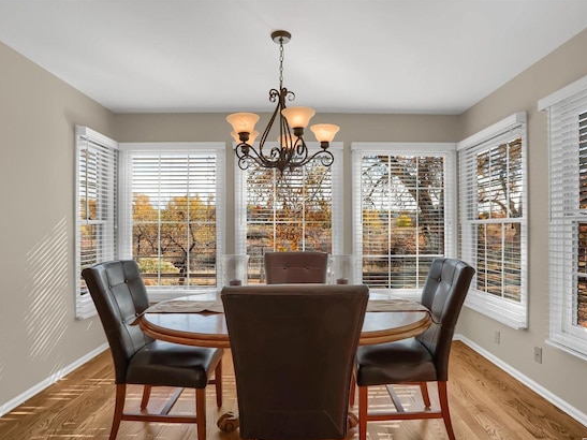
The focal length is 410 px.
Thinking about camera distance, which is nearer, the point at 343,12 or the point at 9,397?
the point at 343,12

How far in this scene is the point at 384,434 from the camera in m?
2.41

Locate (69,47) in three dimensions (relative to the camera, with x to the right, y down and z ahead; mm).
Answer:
(-1551, -1193, 2882)

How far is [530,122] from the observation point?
3.11 m

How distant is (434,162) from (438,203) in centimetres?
45

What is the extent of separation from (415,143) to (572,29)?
6.36 feet

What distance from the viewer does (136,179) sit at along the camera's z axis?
4494 millimetres

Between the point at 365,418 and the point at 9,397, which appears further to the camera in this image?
the point at 9,397

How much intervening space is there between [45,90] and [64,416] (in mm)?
2433

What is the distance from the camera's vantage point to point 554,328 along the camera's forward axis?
274cm

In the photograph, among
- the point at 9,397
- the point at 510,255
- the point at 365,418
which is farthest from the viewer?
the point at 510,255

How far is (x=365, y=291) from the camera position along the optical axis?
4.75ft

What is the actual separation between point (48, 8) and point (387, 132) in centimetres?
318

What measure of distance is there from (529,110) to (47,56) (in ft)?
12.0

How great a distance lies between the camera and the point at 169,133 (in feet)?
14.6

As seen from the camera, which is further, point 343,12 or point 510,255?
point 510,255

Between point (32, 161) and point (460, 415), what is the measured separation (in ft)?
11.7

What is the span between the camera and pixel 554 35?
261cm

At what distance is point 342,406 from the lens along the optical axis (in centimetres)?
159

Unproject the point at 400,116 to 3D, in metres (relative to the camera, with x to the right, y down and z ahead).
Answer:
(1.18, -1.14, 4.43)

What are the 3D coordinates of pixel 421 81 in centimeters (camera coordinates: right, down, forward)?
(110, -119, 346)

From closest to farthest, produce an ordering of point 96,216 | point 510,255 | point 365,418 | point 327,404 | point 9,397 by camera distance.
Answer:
point 327,404 → point 365,418 → point 9,397 → point 510,255 → point 96,216

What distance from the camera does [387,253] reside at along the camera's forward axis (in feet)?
14.4
